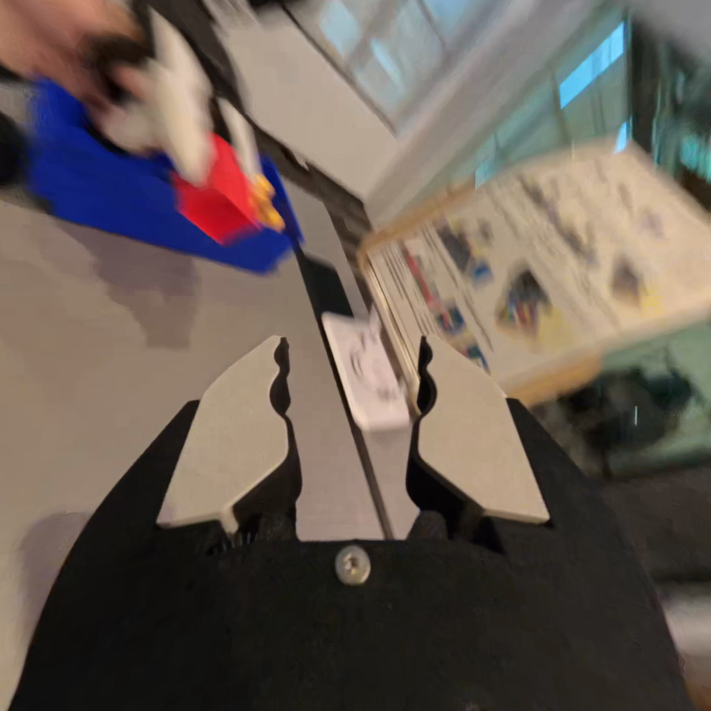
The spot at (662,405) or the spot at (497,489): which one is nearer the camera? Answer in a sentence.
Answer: Depth-wise, of the spot at (662,405) and the spot at (497,489), the nearer is the spot at (497,489).
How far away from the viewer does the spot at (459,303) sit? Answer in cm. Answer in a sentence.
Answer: The spot at (459,303) is at a depth of 42.7 centimeters.
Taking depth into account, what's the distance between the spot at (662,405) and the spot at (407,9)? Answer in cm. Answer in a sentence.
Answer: The distance of the spot at (662,405) from the spot at (407,9) is about 609.6 centimeters.
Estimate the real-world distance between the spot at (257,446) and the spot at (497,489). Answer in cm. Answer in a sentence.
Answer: distance from the spot at (257,446) to the spot at (497,489) is roughly 5.7 centimeters
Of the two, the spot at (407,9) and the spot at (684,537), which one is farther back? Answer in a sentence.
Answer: Comparing the spot at (684,537) and the spot at (407,9), the more distant object is the spot at (407,9).
